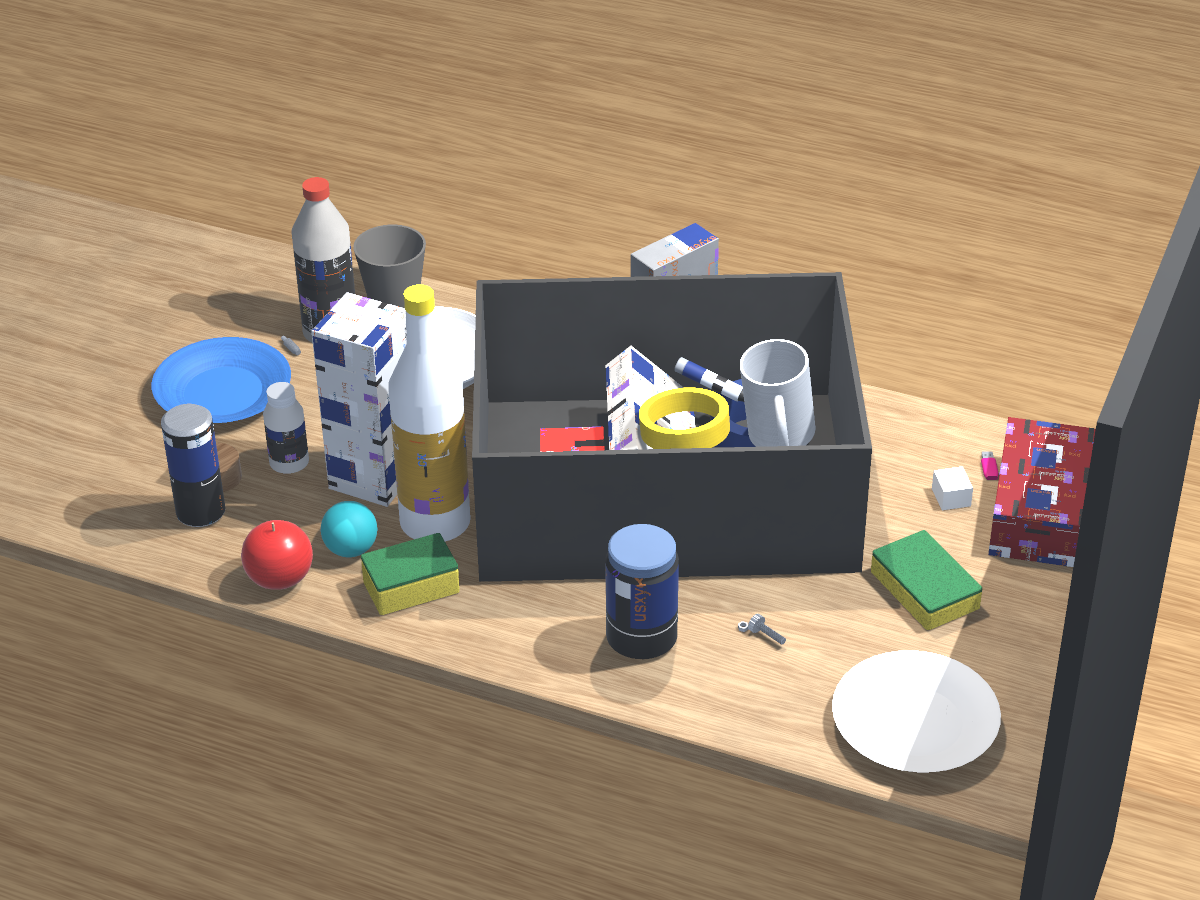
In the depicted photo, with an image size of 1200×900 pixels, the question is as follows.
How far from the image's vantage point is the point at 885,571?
8.078 ft

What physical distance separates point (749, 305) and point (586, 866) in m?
0.816

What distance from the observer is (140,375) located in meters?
2.760

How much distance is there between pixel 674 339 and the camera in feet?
8.726

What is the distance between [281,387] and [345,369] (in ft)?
0.435

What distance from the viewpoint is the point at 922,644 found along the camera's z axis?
94.96 inches

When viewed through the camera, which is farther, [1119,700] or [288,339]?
[288,339]

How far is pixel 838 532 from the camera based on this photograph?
2457 millimetres

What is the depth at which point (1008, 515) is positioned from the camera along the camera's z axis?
2.472m

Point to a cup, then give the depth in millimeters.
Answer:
(390, 261), 2869 millimeters

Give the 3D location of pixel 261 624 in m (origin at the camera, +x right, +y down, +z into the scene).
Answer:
(-0.350, 0.180, 2.464)

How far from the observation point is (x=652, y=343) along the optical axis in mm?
2663

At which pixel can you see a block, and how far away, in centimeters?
(952, 488), 255.2 centimeters

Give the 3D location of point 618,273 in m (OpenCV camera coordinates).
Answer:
(0.031, -0.297, 4.009)

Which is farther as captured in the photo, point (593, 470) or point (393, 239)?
point (393, 239)

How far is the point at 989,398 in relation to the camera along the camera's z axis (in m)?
3.744

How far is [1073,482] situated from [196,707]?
4.335ft

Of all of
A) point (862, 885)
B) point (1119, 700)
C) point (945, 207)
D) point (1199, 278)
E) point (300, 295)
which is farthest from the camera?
point (945, 207)

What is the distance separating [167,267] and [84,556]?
0.522 meters
